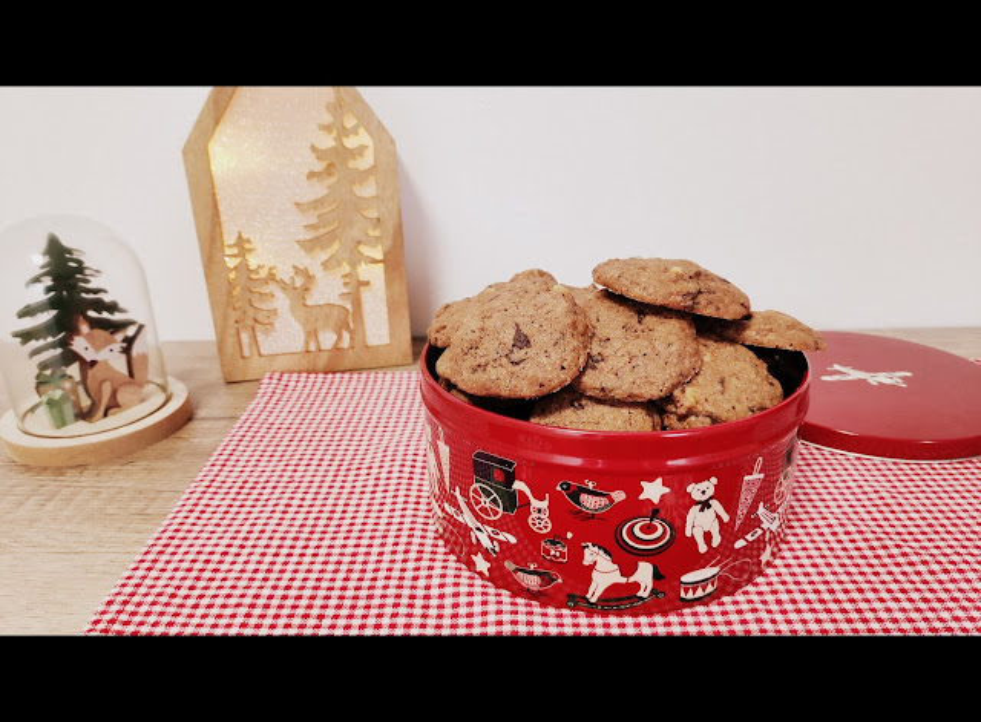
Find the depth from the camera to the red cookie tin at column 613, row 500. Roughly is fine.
40 centimetres
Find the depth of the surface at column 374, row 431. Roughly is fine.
61 centimetres
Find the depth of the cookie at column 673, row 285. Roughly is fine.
43 centimetres
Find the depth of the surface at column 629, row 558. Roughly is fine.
41 centimetres
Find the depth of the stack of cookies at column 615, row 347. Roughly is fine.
43 centimetres
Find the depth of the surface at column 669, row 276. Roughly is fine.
43 centimetres
